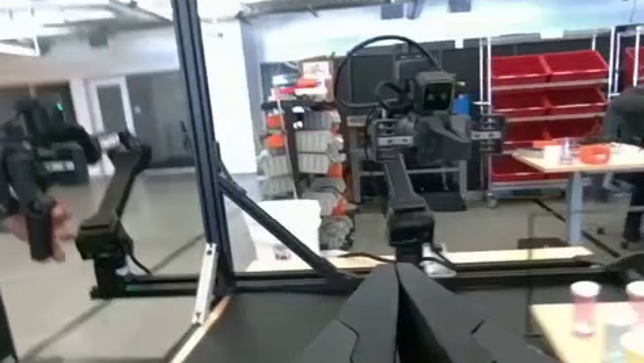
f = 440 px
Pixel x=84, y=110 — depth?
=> 4.53 meters
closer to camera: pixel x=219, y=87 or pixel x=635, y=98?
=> Pixel x=635, y=98
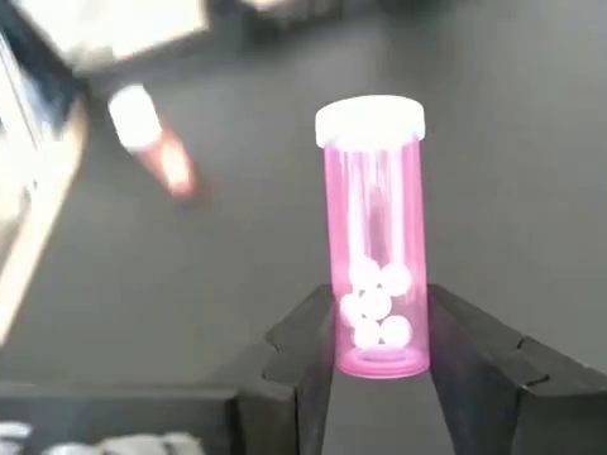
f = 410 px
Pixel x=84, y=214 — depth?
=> 0.33 meters
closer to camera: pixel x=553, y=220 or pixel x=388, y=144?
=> Pixel x=388, y=144
